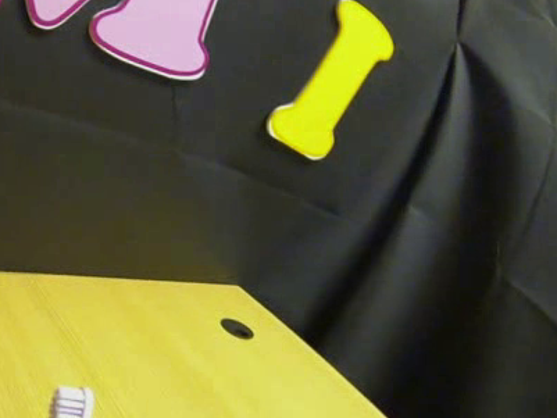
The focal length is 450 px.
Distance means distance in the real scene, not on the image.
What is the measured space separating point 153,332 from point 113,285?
0.113 metres

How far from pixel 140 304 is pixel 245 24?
0.418 meters

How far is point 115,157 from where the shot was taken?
1.566ft

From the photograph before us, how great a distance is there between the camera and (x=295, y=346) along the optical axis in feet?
2.202

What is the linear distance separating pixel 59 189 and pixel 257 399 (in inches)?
13.86

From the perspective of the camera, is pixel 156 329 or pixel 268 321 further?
pixel 268 321

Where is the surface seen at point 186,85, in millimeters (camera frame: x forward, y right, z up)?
(480, -87, 156)

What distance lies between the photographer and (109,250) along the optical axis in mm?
544

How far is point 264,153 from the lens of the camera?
0.603 meters

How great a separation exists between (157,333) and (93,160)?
0.242 meters

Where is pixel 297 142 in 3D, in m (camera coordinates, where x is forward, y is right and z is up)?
(0.629, 0.034, 0.103)

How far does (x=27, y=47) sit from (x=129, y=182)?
0.732ft

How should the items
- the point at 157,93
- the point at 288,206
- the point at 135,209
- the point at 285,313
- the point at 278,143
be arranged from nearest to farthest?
the point at 157,93 < the point at 135,209 < the point at 278,143 < the point at 288,206 < the point at 285,313

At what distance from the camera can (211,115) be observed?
1.718 ft

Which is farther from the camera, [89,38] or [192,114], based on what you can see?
[192,114]

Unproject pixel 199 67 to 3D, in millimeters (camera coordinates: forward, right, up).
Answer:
(474, -69, 177)

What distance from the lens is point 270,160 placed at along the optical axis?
61.8cm

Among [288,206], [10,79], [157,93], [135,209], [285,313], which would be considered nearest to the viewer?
[10,79]

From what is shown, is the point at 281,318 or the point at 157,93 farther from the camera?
the point at 281,318

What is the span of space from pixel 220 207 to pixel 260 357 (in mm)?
232

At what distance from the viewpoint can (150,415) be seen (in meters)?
0.351

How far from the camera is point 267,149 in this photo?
0.602 meters

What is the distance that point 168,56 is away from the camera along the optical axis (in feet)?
1.451
